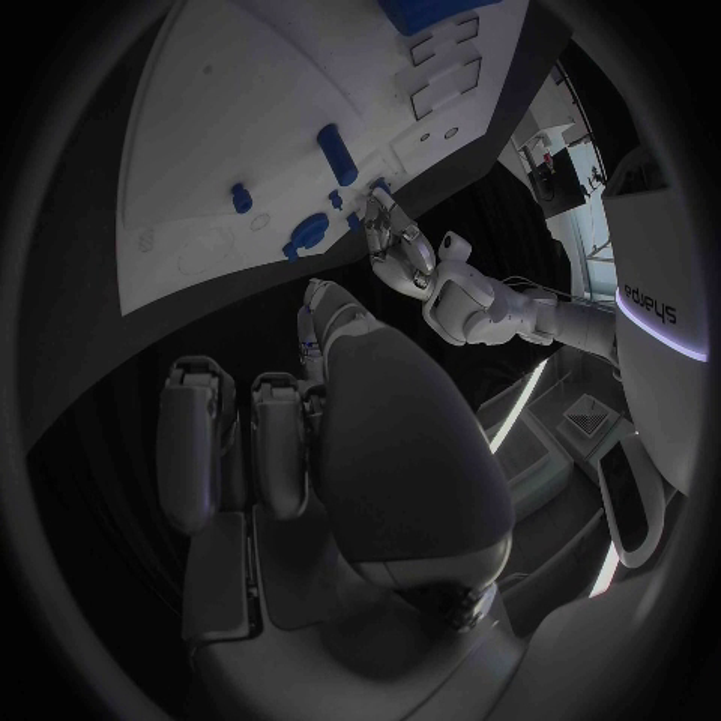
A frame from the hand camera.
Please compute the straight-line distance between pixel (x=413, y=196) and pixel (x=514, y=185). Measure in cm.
Estimated: 138.7 centimeters.

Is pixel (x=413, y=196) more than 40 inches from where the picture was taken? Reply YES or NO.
NO

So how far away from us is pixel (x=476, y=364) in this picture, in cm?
I'd say 116.2 centimeters.

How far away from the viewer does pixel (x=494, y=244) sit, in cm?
The camera is 103.6 centimeters from pixel (x=494, y=244).

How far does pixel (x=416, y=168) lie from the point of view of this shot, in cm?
26.9 centimeters, roughly.

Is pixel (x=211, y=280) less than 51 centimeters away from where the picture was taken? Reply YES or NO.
YES

